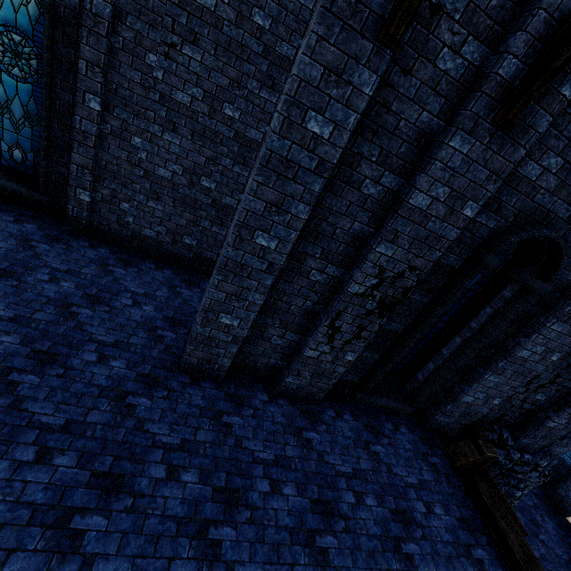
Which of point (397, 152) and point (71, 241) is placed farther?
point (71, 241)

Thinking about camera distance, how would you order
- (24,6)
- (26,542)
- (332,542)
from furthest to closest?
(24,6), (332,542), (26,542)

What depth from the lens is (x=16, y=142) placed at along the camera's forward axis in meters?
6.21

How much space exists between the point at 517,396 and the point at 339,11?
326 inches

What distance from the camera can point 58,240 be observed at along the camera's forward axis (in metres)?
6.36

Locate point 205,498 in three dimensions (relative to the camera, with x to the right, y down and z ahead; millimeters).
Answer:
(-1049, 2795, 3750)

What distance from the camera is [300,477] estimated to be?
4512 millimetres

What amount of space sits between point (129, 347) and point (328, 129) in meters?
4.66

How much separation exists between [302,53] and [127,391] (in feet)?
16.3

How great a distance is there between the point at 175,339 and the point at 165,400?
4.34ft

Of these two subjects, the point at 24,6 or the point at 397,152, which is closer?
the point at 397,152

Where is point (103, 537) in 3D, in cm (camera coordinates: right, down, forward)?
(-196, 271, 306)

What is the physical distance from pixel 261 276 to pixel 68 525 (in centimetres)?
350

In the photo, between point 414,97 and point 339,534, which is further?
point 339,534

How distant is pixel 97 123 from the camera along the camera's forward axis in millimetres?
5707

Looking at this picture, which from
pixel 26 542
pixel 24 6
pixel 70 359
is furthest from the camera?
pixel 24 6

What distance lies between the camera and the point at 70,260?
6.05 meters

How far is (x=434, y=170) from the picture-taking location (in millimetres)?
3494

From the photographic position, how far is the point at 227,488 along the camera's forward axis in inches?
156

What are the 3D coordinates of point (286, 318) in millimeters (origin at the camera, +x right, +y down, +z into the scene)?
(23, 567, 4969)

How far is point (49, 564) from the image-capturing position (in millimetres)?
2768

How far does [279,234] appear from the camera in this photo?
3803mm

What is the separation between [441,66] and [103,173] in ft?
21.3
